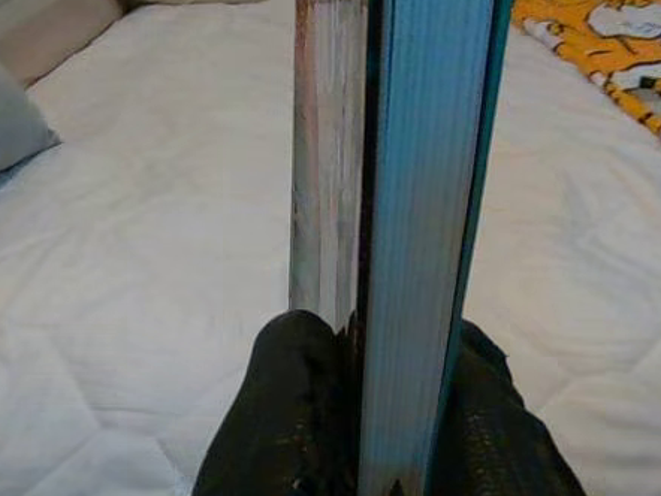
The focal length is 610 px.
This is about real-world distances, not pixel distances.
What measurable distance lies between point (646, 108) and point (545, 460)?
679 millimetres

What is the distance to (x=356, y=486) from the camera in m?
0.065

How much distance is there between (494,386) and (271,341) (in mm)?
29

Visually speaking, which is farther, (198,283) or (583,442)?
(198,283)

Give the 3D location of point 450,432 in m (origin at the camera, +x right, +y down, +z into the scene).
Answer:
(0.013, 0.020, 0.066)

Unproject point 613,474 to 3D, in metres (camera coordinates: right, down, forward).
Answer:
(0.164, 0.132, 0.348)

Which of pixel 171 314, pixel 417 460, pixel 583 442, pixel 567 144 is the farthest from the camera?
pixel 567 144

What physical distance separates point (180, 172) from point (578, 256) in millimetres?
378

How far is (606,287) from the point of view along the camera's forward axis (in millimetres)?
427

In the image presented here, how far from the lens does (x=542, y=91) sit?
725 millimetres

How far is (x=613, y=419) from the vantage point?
0.358 meters

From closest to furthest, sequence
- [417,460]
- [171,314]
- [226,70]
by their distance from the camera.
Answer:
[417,460] → [171,314] → [226,70]

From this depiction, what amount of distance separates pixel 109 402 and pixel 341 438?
35.4 cm

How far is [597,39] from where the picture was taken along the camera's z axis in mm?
840

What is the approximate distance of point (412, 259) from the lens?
2.40 inches

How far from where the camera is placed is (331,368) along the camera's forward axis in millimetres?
73

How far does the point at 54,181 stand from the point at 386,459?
0.618m

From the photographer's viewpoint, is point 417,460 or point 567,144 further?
point 567,144

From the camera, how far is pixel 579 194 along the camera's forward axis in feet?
1.724

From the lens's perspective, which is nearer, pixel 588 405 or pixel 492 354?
pixel 492 354

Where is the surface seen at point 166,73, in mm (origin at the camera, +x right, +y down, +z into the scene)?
(-233, -246, 866)

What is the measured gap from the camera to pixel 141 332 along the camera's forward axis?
416mm

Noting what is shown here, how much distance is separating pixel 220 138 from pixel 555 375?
1.460ft
